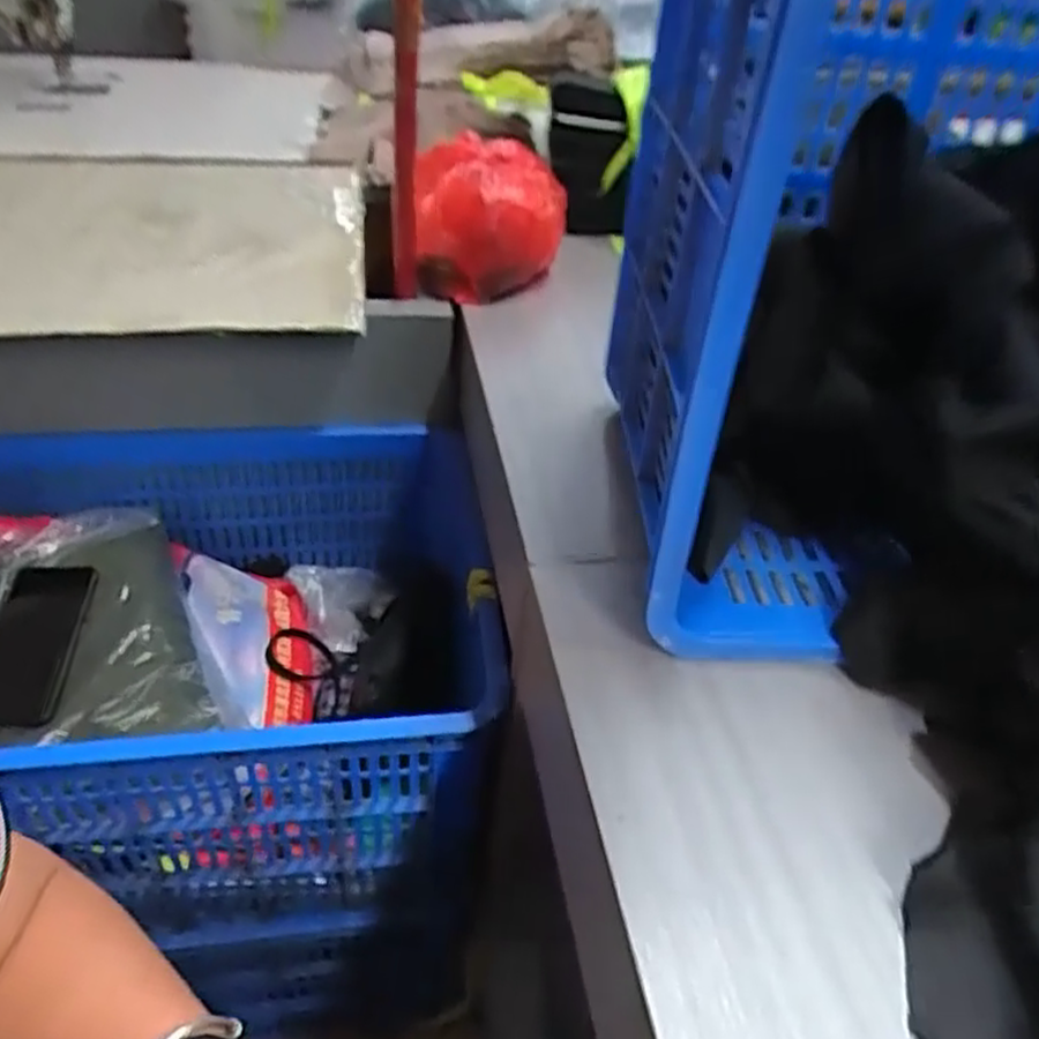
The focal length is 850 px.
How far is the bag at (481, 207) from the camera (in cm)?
94.8
